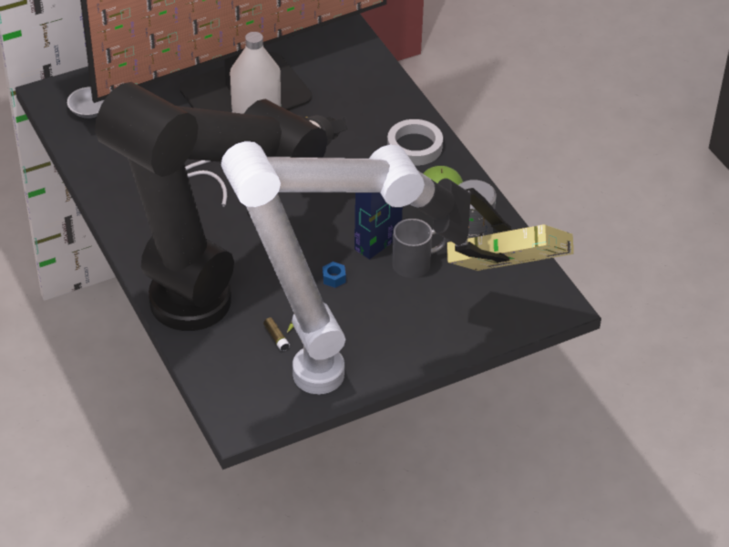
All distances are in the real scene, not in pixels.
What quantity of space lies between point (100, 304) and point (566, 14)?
1.511 meters

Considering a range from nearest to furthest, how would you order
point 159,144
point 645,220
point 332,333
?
point 159,144
point 332,333
point 645,220

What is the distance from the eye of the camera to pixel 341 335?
2.889 metres

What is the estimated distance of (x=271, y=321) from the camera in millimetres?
3053

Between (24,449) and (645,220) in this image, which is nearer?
(24,449)

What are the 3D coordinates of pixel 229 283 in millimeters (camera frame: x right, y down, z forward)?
(-232, 16, 3094)

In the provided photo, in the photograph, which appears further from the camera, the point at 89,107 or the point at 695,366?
the point at 695,366

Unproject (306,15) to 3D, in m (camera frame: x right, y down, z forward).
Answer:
(-0.110, -0.490, 3.432)

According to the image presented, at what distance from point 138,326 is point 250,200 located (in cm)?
133.8

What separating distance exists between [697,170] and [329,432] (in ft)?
3.857

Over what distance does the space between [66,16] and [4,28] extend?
12.2 centimetres

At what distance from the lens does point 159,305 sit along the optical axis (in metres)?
3.050

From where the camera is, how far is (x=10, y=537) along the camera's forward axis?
348.6 centimetres

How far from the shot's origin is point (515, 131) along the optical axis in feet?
14.216

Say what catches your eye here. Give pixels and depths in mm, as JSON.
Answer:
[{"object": "nut", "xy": [334, 270], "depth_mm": 3152}, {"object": "box", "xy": [517, 247], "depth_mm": 2908}]

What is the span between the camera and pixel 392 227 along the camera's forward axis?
3.184m

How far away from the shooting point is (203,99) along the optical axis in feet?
11.354

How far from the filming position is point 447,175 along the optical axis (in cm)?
322.7
